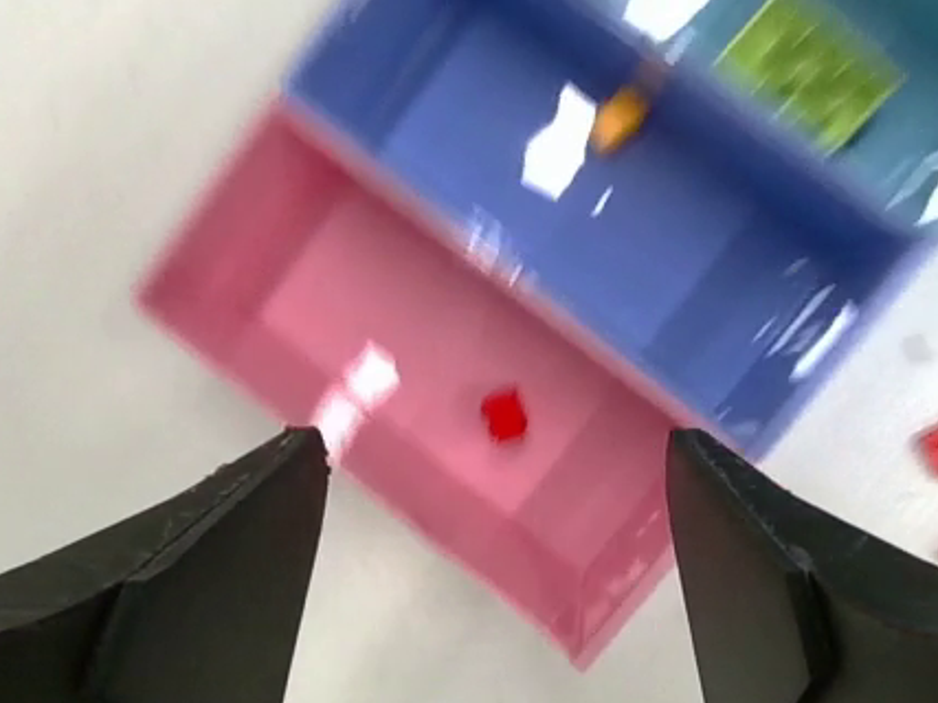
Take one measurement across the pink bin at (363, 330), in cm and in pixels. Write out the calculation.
Actual size: about 16.5 cm
Edges: (207, 198), (663, 574)
Apparent size = sqrt((663 - 207)^2 + (574 - 198)^2) = 591 px
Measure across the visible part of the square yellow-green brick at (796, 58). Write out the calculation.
Actual size: about 4.7 cm
Edges: (752, 21), (868, 118)
Apparent size = sqrt((868 - 752)^2 + (118 - 21)^2) = 151 px
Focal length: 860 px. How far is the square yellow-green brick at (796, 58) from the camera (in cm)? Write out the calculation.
Distance = focal length * actual size / apparent size = 860 * 4.7 / 151 = 26.8 cm
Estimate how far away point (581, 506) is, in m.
0.30
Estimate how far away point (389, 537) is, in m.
0.31
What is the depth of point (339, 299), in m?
0.31
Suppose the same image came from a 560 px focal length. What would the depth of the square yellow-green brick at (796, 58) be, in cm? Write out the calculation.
Distance = focal length * actual size / apparent size = 560 * 4.7 / 151 = 17.4 cm
